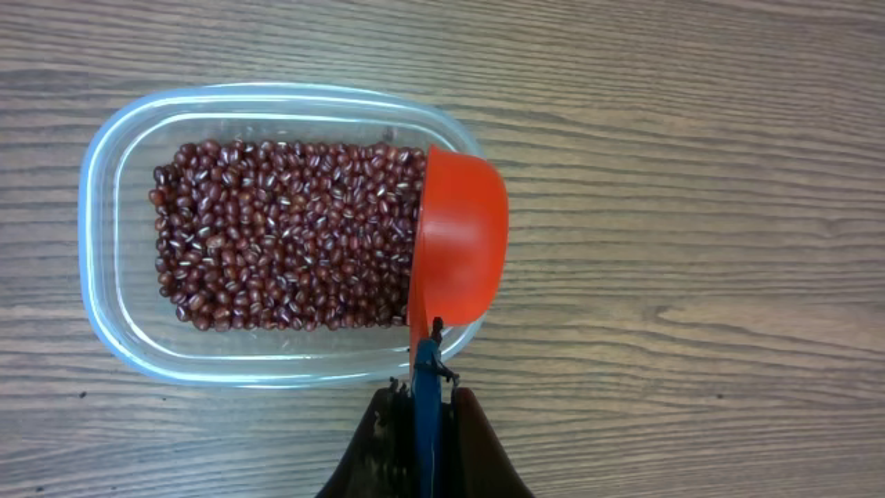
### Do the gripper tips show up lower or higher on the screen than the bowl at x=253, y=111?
In the camera image, the gripper tips appear lower than the bowl at x=253, y=111.

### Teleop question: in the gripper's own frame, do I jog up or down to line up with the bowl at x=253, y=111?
It's up in the gripper's frame.

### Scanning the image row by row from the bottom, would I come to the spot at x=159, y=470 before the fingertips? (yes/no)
Yes.

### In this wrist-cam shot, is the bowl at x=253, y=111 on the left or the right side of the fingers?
Looks like left.

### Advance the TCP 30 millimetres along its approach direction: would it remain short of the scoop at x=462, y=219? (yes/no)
Yes.

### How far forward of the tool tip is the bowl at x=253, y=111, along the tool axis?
About 111 millimetres along the axis.

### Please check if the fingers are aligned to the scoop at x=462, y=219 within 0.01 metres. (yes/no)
No.

